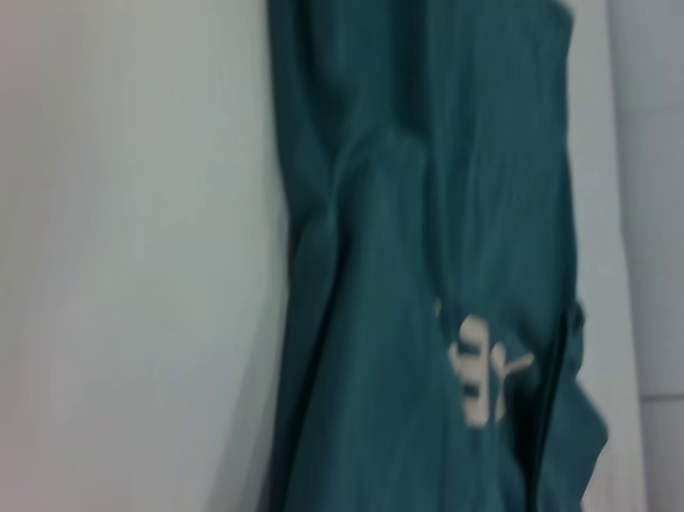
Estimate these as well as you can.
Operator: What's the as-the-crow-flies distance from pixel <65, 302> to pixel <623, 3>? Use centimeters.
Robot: They're about 111.7 centimeters apart.
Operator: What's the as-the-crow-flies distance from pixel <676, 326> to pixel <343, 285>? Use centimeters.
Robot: They're about 79.7 centimeters apart.
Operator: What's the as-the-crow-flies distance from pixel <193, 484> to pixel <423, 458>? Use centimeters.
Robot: They're about 14.7 centimeters apart.
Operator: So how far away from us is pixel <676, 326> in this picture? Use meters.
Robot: 0.996 meters, roughly.
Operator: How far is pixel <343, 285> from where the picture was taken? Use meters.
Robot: Around 0.306 meters.
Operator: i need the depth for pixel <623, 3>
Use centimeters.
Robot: Looks like 116.0 centimeters.
